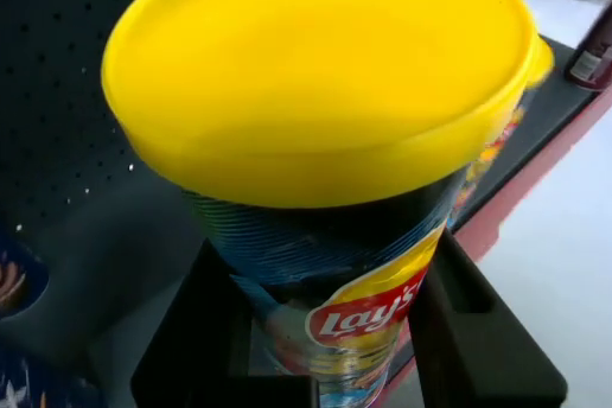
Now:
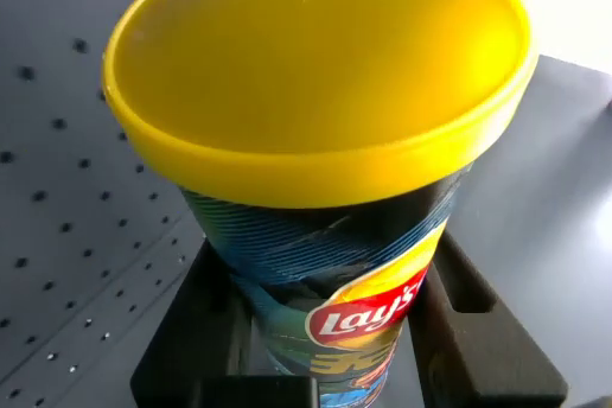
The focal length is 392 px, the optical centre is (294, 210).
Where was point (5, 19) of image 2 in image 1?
out of view
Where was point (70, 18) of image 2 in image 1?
out of view
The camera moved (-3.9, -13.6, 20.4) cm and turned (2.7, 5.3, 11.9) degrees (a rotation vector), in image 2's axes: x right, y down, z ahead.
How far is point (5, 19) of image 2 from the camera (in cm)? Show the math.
Match in image 1: out of view, so can't triangulate
Depth by eye ≈ 16.0 cm
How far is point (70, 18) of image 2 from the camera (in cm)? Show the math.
Match in image 1: out of view, so can't triangulate
Depth by eye ≈ 17.7 cm
